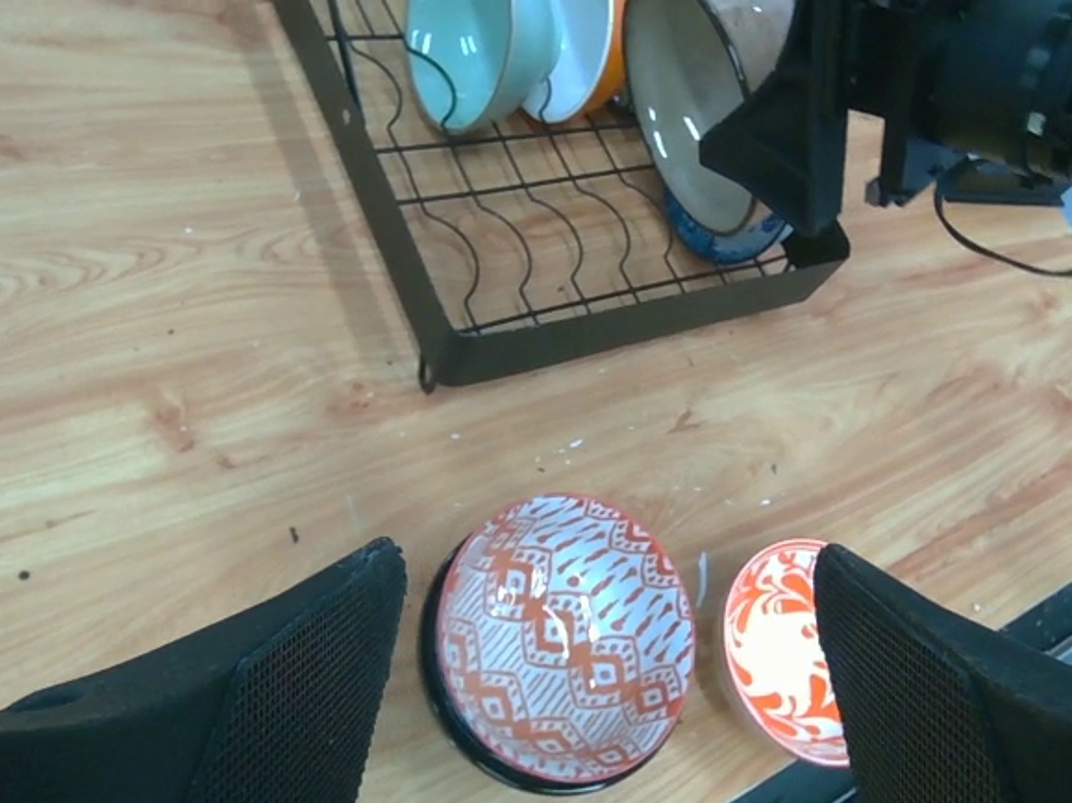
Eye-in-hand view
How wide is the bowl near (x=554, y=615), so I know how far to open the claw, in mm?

It measures about 117 mm.

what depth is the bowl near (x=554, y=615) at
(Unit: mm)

Around 358 mm.

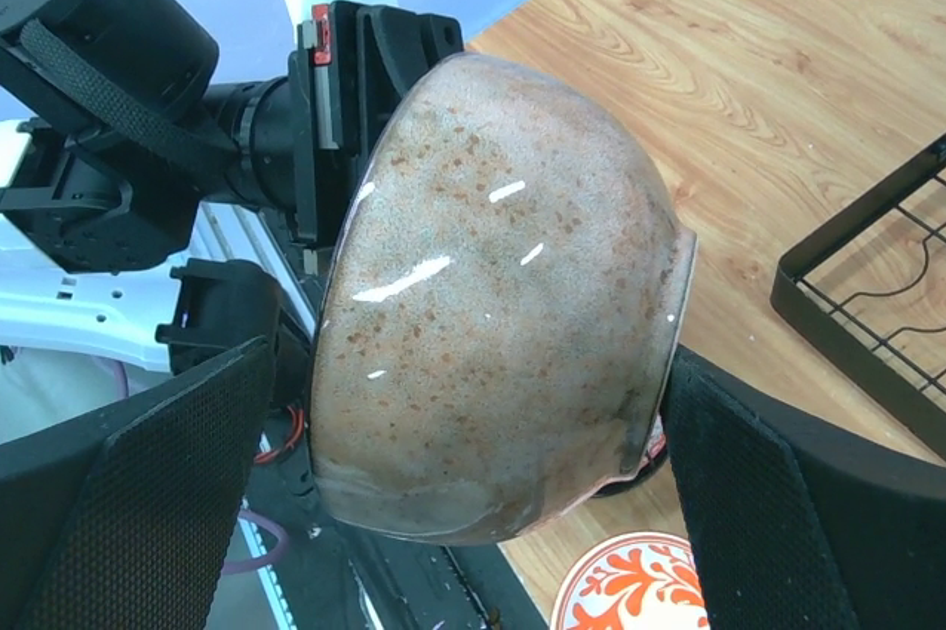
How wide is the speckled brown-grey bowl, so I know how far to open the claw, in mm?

It measures about 71 mm.

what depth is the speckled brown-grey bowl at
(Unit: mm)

Around 119 mm.

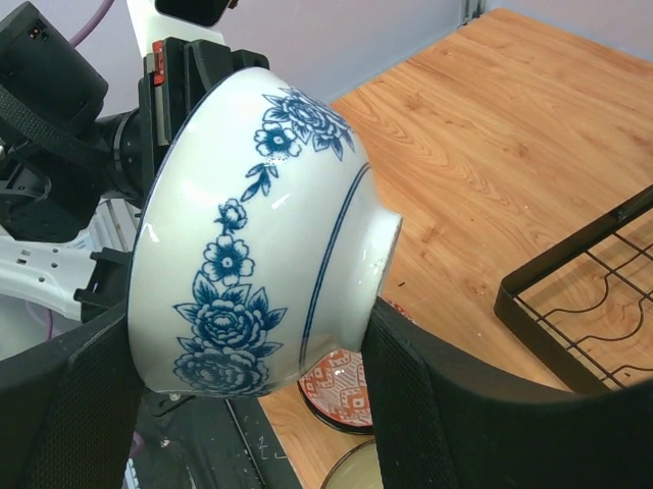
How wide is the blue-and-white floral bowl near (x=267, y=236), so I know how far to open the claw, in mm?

It measures about 68 mm.

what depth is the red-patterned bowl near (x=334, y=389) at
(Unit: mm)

Around 420 mm.

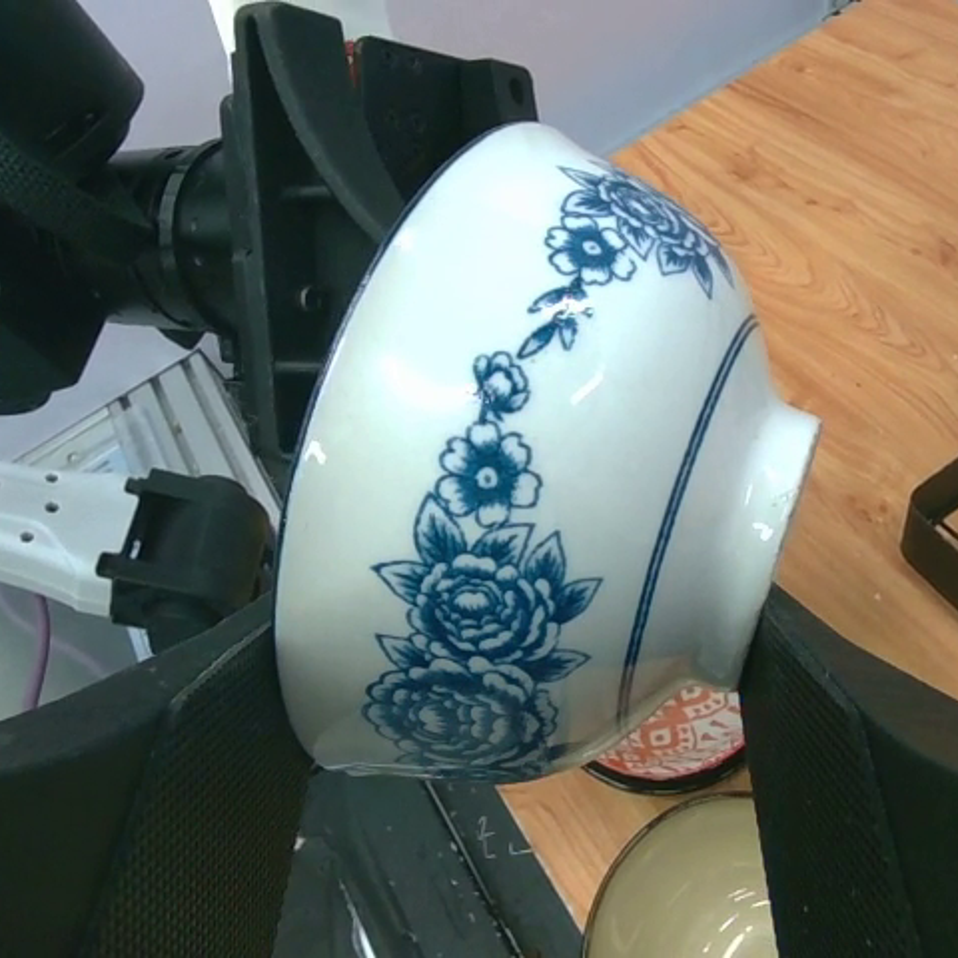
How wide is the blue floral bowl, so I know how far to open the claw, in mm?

It measures about 65 mm.

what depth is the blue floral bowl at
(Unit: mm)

Around 104 mm.

